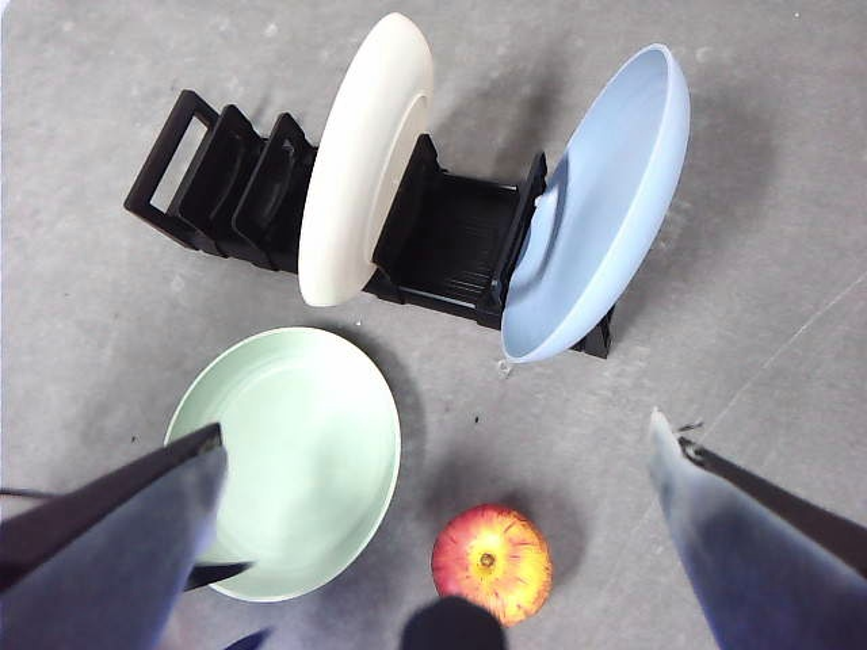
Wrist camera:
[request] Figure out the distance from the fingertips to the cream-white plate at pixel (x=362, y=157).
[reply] Approximately 0.235 metres.
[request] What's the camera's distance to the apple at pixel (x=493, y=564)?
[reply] Approximately 0.355 metres.
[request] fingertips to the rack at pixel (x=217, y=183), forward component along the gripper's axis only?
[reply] Approximately 0.394 metres.
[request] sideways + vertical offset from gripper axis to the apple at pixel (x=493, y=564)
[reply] Right by 0.029 metres, down by 0.187 metres.
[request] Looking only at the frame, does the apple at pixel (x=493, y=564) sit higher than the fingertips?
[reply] No.
